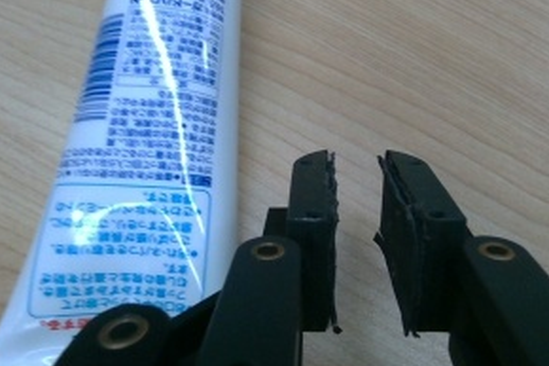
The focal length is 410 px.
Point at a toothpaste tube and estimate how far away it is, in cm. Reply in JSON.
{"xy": [137, 239], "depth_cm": 10.0}
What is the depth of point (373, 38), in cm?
16.2
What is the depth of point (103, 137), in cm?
10.5
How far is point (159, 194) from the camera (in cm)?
10.3
